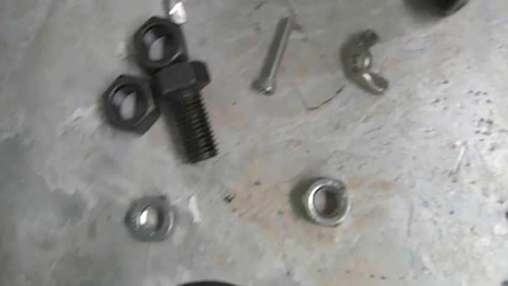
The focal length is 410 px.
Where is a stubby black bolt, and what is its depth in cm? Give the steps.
Pixel: (180, 81)
Endpoints: (175, 63), (207, 158)
Span in the image = √((207 - 175)² + (158 - 63)²) = 100 px
Physical span ≈ 4.2 cm
Distance = focal length · physical span / span in the image = 410 · 4.2 / 100 = 17.2 cm
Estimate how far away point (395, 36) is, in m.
0.183
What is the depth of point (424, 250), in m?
0.173
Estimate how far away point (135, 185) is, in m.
0.194
